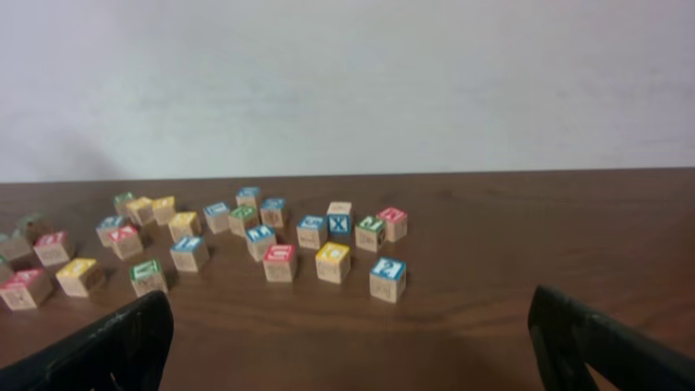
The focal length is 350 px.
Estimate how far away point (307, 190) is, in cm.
59.5
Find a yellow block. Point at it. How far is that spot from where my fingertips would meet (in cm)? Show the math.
Where the fingertips would meet: pixel (343, 323), depth ≈ 9.5 cm
Yellow block: pixel (333, 251), depth ≈ 39.0 cm
Forward = object depth - fingertip depth = 39.0 - 9.5 = 29.5 cm
Right of the fingertips ≈ -1.1 cm
Down from the fingertips ≈ 2.9 cm
Total distance = √(forward² + right² + down²) = √(29.5² + (-1.1)² + 2.9²) = 29.7 cm
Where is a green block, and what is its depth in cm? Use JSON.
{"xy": [148, 267], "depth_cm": 38.7}
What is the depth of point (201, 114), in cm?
61.5
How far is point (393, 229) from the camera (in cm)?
44.4
